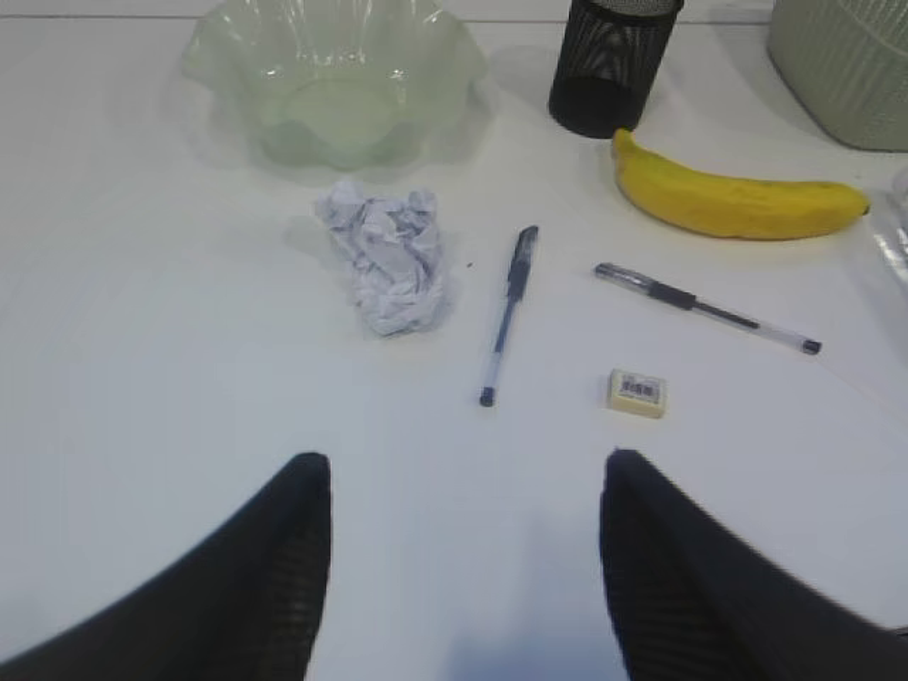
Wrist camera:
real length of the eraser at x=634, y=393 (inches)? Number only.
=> 1.3
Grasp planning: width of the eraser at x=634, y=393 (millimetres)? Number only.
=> 23
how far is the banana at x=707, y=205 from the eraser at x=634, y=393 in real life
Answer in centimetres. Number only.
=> 16.6
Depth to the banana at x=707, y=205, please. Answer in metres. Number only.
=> 0.491
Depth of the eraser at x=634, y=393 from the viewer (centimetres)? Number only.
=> 40.6
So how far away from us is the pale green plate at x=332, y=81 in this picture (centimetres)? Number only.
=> 58.5
